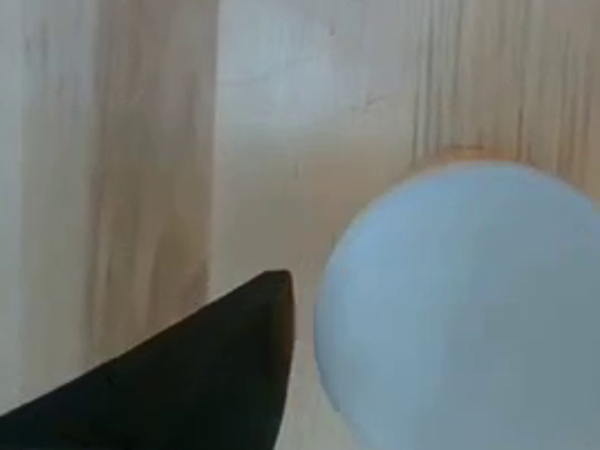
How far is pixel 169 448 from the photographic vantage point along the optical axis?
7.1cm

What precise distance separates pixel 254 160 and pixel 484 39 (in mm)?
56

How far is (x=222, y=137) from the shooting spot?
163 mm

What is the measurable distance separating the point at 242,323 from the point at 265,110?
80mm

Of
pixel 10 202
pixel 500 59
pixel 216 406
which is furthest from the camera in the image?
pixel 10 202

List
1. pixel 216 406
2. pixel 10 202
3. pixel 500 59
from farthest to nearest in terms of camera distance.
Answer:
pixel 10 202 → pixel 500 59 → pixel 216 406

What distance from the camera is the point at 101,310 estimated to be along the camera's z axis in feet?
0.578

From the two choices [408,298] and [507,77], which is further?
[507,77]

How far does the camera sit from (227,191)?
6.49 inches

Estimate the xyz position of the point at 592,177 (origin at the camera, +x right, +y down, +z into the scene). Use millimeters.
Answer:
(62, -10, 148)

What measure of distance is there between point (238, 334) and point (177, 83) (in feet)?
0.295

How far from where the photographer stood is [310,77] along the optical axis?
0.512 feet

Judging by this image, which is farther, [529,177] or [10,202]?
[10,202]

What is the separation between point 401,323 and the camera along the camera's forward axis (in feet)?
0.304

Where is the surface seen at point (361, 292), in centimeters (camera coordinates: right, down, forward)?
(0.8, 0.9, 9.4)

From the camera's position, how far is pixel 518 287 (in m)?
0.088

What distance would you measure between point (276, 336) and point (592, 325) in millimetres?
41

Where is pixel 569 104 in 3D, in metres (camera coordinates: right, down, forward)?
(0.057, -0.025, 0.146)

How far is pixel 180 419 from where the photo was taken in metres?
0.072

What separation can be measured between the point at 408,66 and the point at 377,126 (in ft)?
0.048

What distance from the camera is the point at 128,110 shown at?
166 millimetres

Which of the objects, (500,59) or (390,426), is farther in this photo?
(500,59)

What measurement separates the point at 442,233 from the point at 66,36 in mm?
110
